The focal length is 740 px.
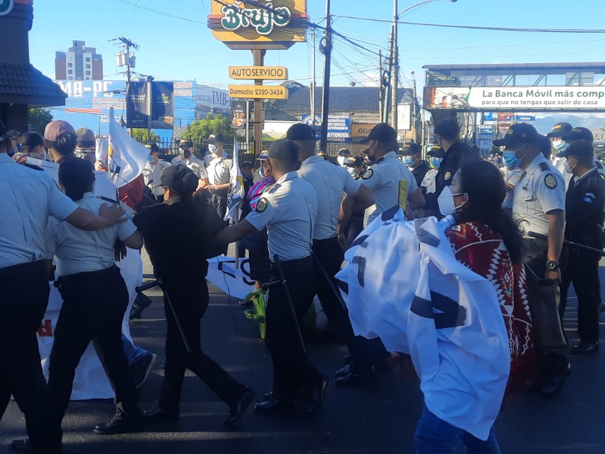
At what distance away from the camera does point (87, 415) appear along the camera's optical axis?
477 centimetres

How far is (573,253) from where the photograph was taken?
6.19 metres

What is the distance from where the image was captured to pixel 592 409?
497cm

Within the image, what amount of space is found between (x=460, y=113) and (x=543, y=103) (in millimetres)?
6354

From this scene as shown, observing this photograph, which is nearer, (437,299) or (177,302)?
(437,299)

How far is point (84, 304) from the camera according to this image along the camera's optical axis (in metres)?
3.99

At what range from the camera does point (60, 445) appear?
389 centimetres

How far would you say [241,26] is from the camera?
28.3 meters

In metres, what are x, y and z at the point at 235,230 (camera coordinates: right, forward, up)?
(-0.39, 4.34, -0.02)

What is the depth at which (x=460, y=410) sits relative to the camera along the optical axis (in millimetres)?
2832

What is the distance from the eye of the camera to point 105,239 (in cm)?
406

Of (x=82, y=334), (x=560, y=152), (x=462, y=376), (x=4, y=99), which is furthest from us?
(x=4, y=99)

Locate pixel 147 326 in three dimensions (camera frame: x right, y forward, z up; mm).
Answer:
(-1456, 6932, -936)

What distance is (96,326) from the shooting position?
4.02m

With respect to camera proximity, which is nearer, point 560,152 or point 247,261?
point 247,261

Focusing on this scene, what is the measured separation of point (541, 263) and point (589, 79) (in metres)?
42.7

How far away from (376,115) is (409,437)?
71104 millimetres

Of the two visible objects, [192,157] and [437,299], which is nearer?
[437,299]

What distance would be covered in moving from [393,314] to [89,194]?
211 cm

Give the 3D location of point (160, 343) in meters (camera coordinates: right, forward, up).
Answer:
(-1.22, 6.37, -1.01)

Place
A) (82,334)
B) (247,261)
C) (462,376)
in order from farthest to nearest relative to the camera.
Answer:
(247,261), (82,334), (462,376)

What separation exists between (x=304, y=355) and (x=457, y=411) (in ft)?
6.32

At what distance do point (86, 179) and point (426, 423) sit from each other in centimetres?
234
